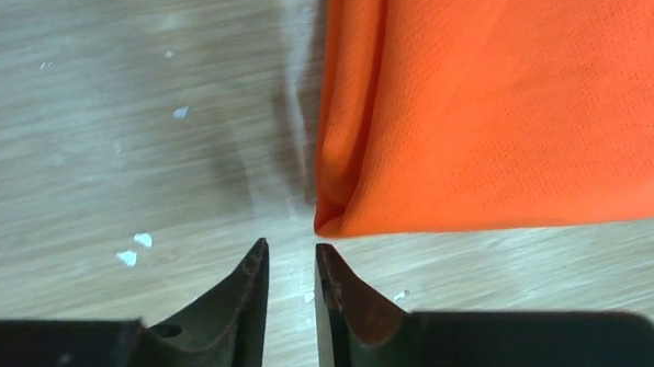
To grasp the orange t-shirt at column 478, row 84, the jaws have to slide right.
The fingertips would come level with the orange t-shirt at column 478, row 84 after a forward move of 0.018 metres.
